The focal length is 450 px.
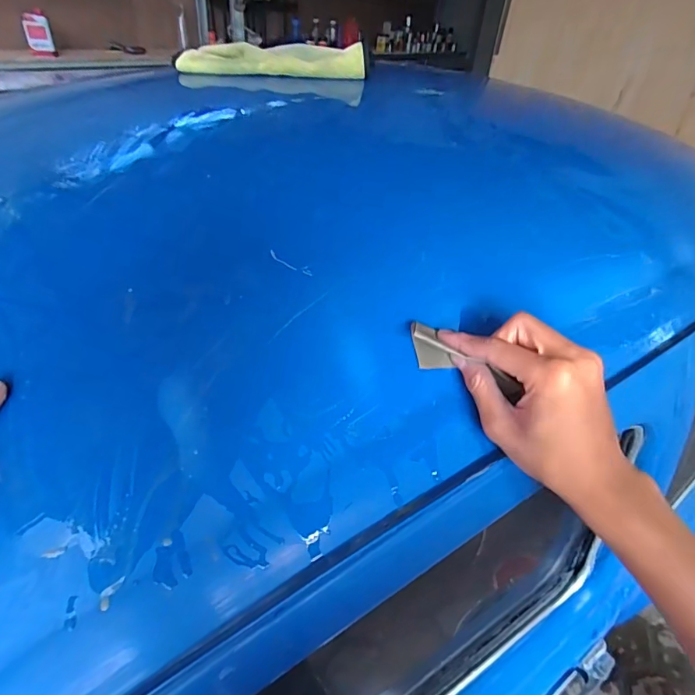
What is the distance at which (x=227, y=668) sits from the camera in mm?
243

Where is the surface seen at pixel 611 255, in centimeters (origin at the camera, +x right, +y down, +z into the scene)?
(26.2, -9.2, 44.5)

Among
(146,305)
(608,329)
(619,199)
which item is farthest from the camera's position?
(619,199)

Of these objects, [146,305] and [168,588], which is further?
[146,305]

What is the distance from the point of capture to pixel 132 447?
0.259m

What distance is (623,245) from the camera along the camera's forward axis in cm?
45.6

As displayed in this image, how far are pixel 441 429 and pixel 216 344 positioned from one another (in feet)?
0.538

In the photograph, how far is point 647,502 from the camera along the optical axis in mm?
271

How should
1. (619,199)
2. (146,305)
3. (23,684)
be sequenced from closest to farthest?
(23,684) < (146,305) < (619,199)

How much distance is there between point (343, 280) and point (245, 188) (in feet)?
0.458

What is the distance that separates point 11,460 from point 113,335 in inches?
3.48

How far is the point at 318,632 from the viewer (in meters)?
0.269

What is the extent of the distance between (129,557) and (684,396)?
53.4 centimetres

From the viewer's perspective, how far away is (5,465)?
9.65 inches

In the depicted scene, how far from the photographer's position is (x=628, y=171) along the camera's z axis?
504 mm

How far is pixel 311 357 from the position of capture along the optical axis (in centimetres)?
30.5

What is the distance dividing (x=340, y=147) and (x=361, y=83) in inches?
10.05

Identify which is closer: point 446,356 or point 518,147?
point 446,356

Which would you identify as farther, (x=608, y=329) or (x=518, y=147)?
(x=518, y=147)

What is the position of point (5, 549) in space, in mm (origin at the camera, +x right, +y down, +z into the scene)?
(-177, 105, 232)

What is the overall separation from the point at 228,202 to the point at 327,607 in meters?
0.318

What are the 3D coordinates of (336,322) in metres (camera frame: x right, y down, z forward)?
(-0.007, -0.017, 0.319)

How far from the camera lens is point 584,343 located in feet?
1.250
